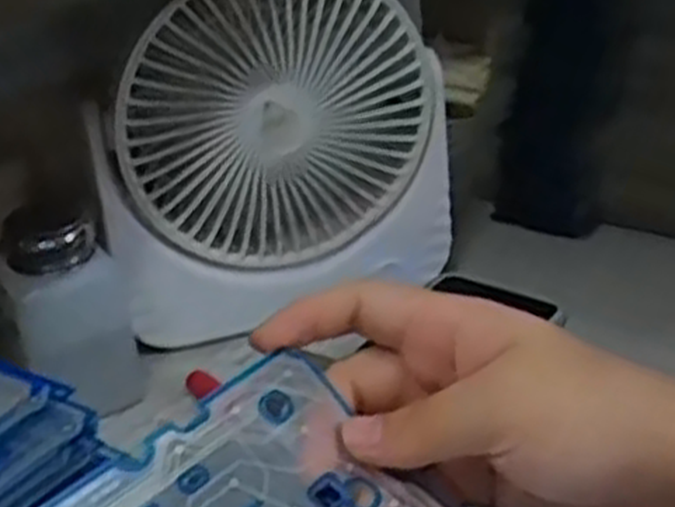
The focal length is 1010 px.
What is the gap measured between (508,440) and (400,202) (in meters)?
0.269

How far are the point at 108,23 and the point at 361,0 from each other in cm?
27.0

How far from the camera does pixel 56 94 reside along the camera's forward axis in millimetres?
732

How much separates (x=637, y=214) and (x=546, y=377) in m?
0.349

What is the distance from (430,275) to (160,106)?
192 mm

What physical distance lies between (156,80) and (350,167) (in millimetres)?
116

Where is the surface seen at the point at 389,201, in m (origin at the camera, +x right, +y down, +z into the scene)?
(0.029, -0.029, 0.560)

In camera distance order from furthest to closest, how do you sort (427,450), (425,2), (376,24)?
1. (425,2)
2. (376,24)
3. (427,450)

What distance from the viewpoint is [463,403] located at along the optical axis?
319 mm

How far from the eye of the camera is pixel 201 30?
1.565ft

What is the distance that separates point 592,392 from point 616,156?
0.327 m

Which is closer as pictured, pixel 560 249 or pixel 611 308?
pixel 611 308

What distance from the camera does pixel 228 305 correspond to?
548 millimetres

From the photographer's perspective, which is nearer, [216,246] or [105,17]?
[216,246]

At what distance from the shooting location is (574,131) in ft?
2.022

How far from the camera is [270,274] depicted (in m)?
0.552

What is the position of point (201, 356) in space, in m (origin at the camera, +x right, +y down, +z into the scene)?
(-0.073, 0.055, 0.547)

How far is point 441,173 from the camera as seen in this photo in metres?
0.561

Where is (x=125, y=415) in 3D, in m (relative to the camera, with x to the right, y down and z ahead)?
(-0.105, 0.080, 0.512)

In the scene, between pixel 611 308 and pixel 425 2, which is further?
pixel 425 2

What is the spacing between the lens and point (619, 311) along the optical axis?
21.98 inches

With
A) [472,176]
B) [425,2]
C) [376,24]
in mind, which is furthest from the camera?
[425,2]

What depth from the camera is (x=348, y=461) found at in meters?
0.339
